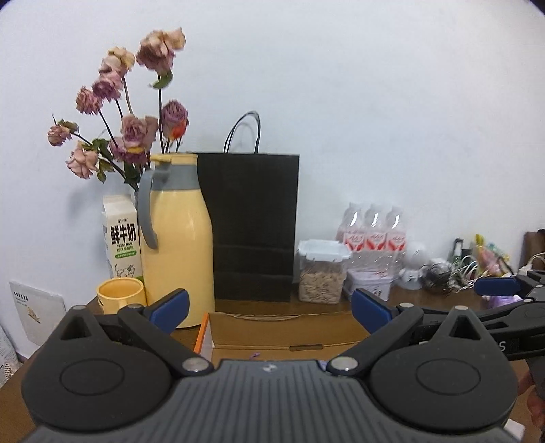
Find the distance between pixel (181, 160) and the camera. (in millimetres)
It's about 402 mm away.

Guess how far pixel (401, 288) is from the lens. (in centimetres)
I'd estimate 63.8 cm.

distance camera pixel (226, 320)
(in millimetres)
Around 371 mm.

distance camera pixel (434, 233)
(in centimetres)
Estimated at 67.3 cm.

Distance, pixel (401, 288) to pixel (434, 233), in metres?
Looks like 0.208 m.

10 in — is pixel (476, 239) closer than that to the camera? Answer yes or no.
No.

